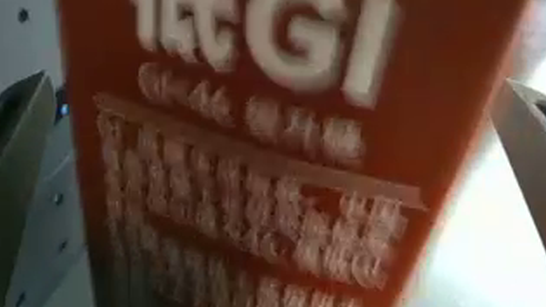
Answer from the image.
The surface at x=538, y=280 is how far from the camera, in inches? It's 9.1 in away.
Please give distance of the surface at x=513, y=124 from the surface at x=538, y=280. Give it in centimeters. 13.6 cm or so.
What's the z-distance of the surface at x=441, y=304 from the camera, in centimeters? The surface at x=441, y=304 sits about 21.9 cm away.
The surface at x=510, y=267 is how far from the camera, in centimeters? Maybe 23.5 cm.
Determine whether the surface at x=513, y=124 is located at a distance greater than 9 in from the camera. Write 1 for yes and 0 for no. 0
